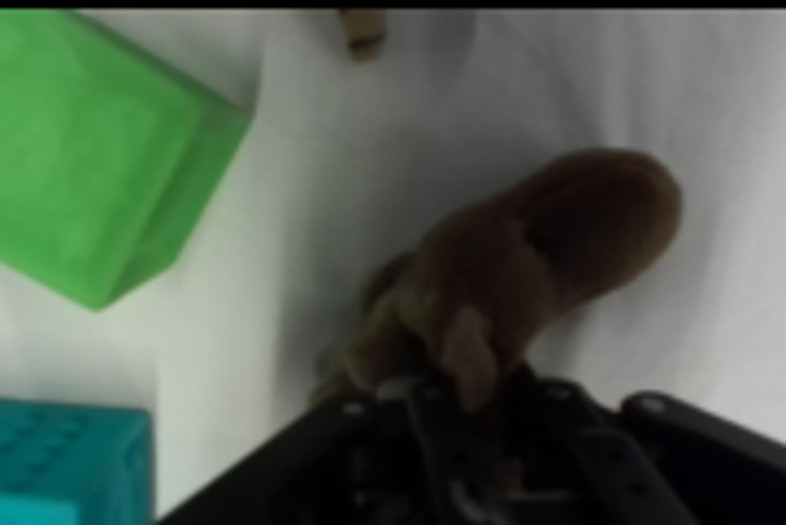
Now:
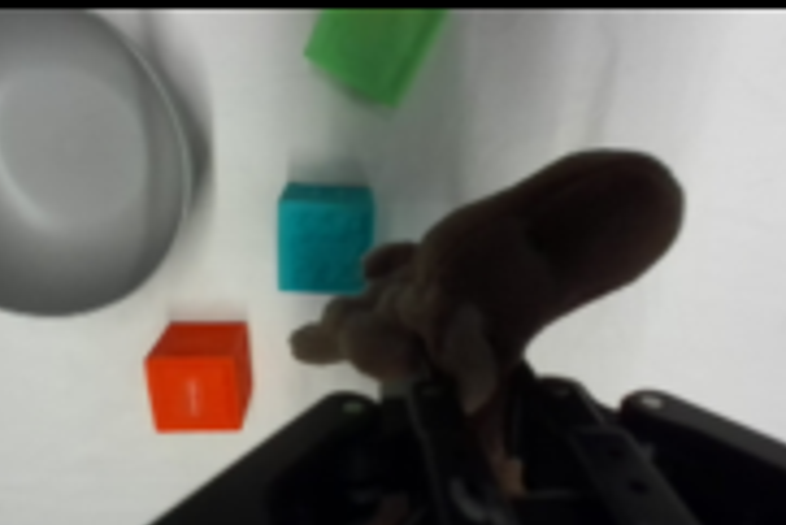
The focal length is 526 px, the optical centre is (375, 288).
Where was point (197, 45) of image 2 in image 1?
out of view
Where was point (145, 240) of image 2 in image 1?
out of view
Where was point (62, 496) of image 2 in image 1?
out of view
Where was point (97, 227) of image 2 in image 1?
out of view
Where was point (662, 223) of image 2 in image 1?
on the gripper
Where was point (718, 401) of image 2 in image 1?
out of view
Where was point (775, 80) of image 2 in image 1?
out of view
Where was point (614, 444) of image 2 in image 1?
on the gripper
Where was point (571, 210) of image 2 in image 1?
moved
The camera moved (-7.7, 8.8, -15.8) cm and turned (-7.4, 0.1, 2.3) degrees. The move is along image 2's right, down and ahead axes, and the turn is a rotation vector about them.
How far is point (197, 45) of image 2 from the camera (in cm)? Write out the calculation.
Match in image 1: out of view, so can't triangulate
Estimated depth: about 30.7 cm
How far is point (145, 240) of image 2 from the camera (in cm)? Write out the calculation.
Match in image 1: out of view, so can't triangulate
Estimated depth: about 33.1 cm
